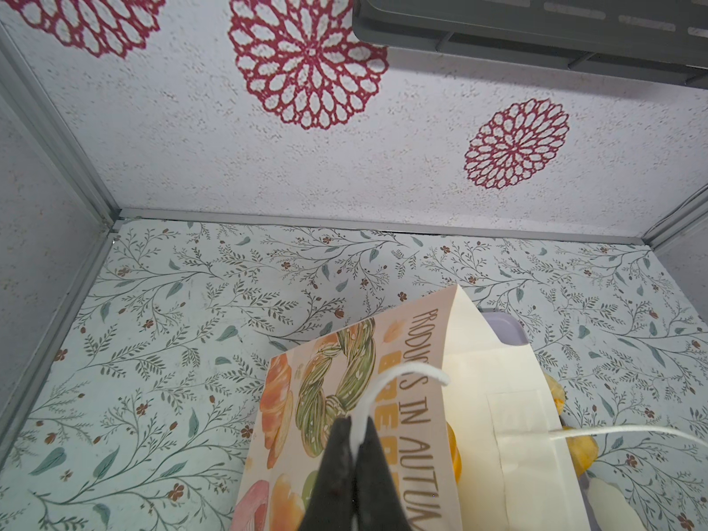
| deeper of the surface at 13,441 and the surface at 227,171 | the surface at 227,171 |
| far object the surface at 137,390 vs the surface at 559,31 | the surface at 137,390 |
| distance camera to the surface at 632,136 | 20.6 inches |
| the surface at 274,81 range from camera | 16.5 inches |
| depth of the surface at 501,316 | 20.6 inches |
